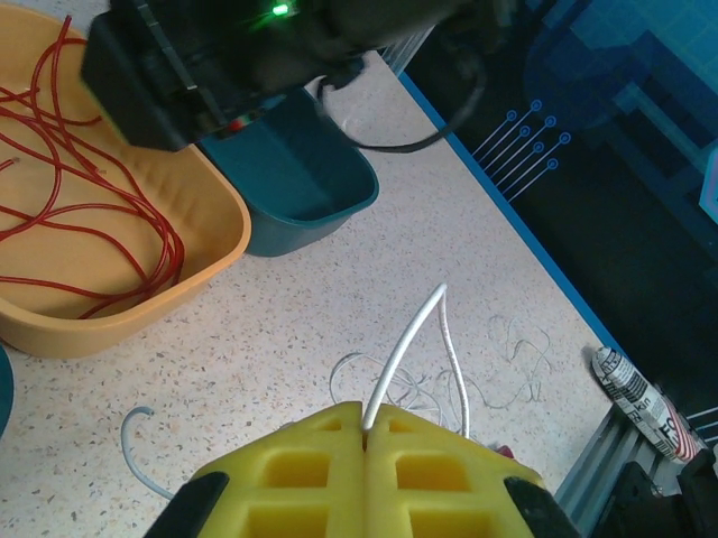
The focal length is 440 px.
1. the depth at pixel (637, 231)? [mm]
646
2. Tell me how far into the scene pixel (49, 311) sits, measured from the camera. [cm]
26.0
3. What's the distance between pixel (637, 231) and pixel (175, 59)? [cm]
68.3
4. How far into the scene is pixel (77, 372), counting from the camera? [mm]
254
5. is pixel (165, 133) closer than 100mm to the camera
nope
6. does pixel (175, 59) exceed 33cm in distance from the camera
nope
